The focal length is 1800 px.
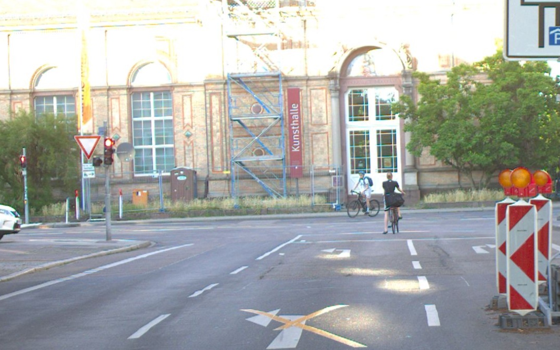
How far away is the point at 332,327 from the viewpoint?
708 inches

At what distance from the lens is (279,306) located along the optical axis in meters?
21.0

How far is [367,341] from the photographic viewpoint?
16.3m

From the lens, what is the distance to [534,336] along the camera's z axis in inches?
667

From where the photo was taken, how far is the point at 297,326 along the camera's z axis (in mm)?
18145

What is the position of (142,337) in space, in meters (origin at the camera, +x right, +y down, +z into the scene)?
(-1.37, 1.60, 17.91)

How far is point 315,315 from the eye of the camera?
19568 millimetres

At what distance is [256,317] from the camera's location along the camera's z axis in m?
19.6

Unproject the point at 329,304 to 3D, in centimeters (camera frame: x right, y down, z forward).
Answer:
(59, 151, 2127)

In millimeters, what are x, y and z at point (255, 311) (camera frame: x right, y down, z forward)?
(-279, 1529, 20321)

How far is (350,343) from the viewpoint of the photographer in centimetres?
1611

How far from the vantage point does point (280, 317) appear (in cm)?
1939
